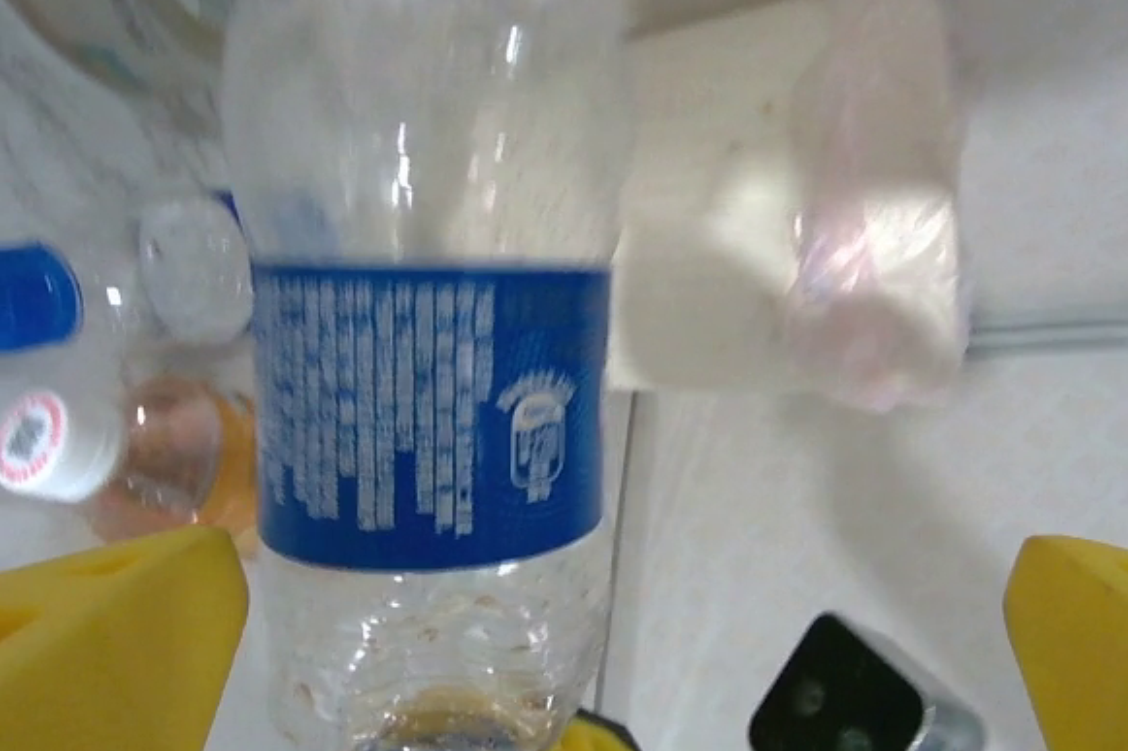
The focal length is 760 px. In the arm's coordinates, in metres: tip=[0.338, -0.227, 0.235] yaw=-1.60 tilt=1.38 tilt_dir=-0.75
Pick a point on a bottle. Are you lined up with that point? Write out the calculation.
Bottle: pixel (435, 377)
Going straight down, the gripper lands at: (488, 569)
Error right in the image: about -0.015 m
Error up in the image: about 0.023 m
Image right, in the arm's axes = (cos(yaw), sin(yaw)) = (cos(-1.60), sin(-1.60)) = (-0.029, -1.000)
Image up, in the arm's axes = (-sin(yaw), cos(yaw)) = (1.000, -0.029)
Move = error right * image right + error up * image up = -0.015 * (-0.029, -1.000) + 0.023 * (1.000, -0.029) = (0.023, 0.014) m
Target = tip + move = (0.338, -0.227) + (0.023, 0.014) = (0.361, -0.213) m
Length of the move = sqrt(0.023^2 + 0.014^2) = 0.027 m
Lined up (within 0.02 m)? 0.027 >= 0.02, so no
